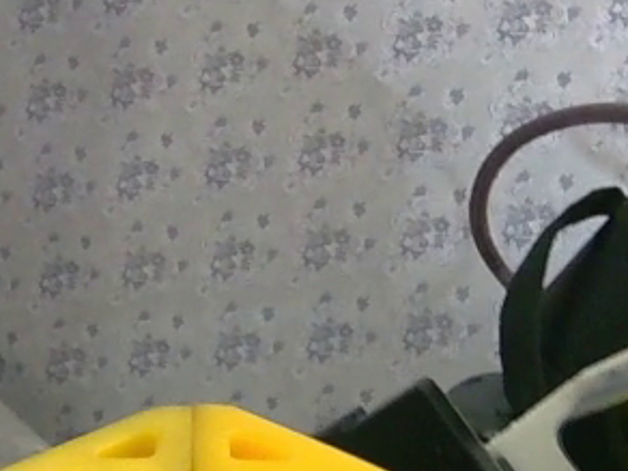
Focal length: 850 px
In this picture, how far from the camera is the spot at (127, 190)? ~0.79 meters
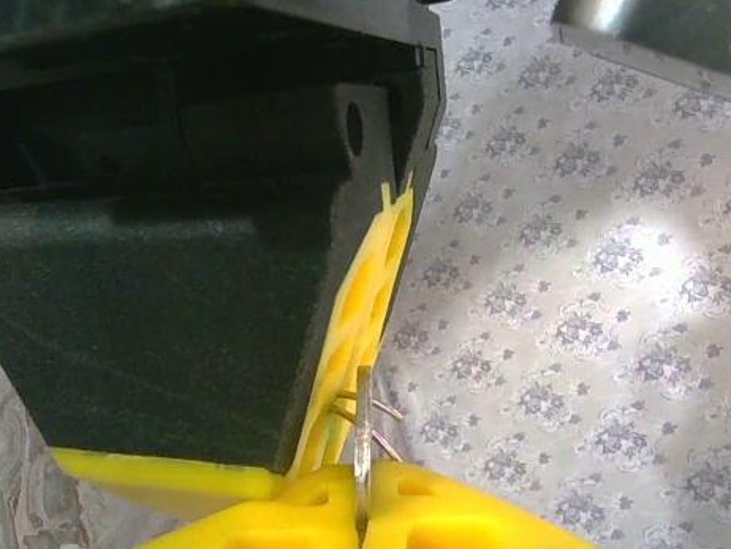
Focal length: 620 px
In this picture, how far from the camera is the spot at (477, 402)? ~0.72 meters
